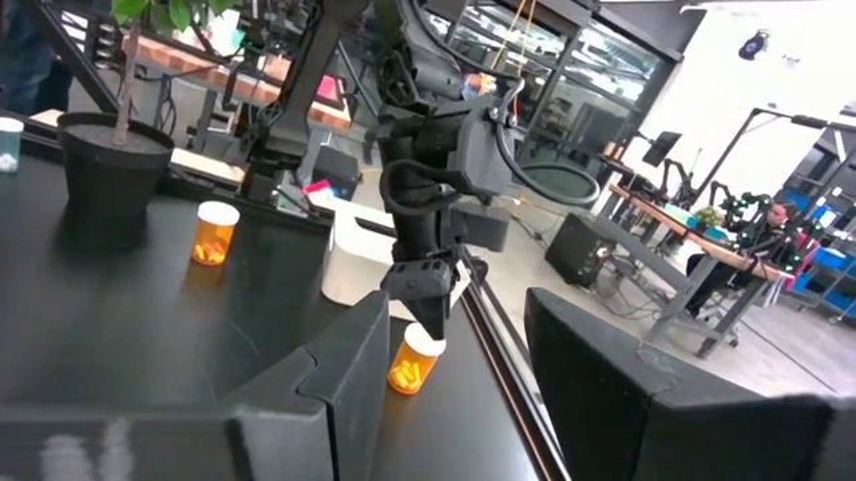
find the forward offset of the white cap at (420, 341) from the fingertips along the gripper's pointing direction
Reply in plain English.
Measured along the approach axis, the fingertips are short of the white cap at (420, 341) by 29.9 cm.
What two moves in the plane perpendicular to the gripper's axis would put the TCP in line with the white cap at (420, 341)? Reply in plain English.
To line the gripper up with the white cap at (420, 341) in its own frame, it should move 1.5 cm left and 20.8 cm down.
